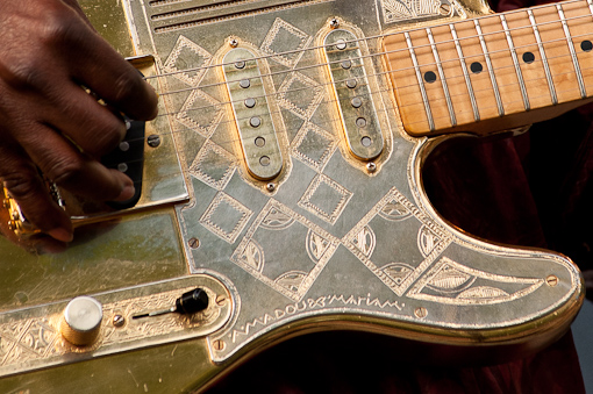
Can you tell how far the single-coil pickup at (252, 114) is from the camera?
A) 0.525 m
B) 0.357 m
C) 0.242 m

A

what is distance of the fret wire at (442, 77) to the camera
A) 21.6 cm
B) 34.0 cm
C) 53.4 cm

C

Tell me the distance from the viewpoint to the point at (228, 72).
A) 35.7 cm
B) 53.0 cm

B

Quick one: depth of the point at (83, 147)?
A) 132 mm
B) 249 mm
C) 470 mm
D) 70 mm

C

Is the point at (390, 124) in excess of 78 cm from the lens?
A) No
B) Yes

A

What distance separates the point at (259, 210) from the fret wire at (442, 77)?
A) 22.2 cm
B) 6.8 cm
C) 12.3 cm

C

